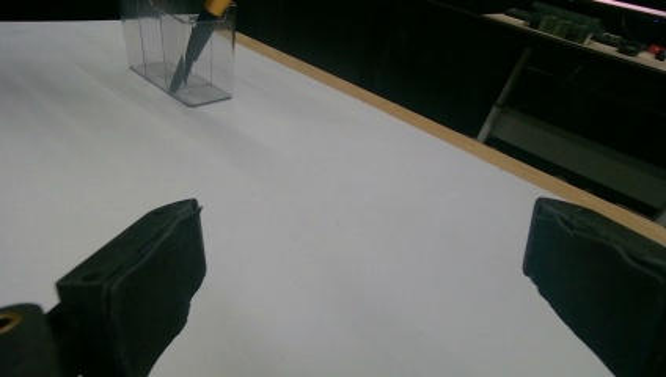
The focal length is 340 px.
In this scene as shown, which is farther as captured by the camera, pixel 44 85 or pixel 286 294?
pixel 44 85

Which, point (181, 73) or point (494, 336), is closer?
point (494, 336)

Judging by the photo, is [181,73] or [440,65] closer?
[181,73]

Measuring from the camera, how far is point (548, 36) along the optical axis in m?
0.964

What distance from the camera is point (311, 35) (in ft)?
5.281

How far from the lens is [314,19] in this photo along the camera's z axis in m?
1.564

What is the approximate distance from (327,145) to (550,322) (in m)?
0.242

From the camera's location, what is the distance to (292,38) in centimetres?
160.0

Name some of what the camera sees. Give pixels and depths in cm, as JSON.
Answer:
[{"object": "holder", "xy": [181, 63], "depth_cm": 34.2}]

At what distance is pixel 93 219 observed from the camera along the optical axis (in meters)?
0.218

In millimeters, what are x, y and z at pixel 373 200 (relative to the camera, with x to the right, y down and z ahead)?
(35, 10, 298)

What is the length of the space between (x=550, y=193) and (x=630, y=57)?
0.984 meters

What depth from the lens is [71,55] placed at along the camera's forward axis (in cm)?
39.9

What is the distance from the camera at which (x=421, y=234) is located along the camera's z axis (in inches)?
10.86

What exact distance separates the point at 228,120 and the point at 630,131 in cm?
177.2

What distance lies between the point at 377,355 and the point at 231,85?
0.327 metres

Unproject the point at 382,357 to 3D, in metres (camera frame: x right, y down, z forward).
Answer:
(0.027, 0.092, 0.185)

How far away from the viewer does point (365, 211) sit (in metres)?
0.284
